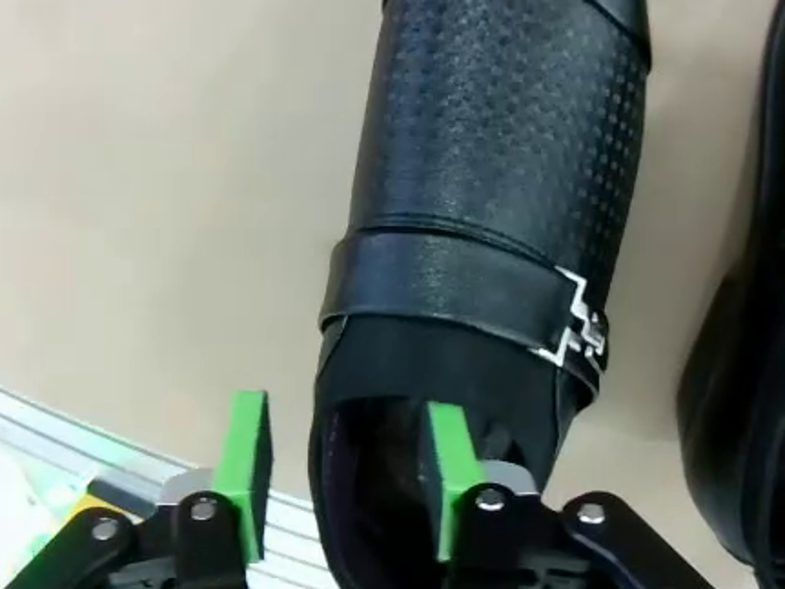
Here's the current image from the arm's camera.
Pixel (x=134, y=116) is 0 cm above the table.
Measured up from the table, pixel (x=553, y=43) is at 5 cm.
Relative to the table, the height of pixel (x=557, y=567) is 15 cm.
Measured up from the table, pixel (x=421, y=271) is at 8 cm.
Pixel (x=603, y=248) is 6 cm above the table.
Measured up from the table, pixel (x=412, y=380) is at 10 cm.
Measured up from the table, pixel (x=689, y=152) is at 0 cm.
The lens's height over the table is 23 cm.
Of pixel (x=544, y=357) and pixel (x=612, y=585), pixel (x=544, y=357) is lower.
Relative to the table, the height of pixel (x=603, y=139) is 5 cm.
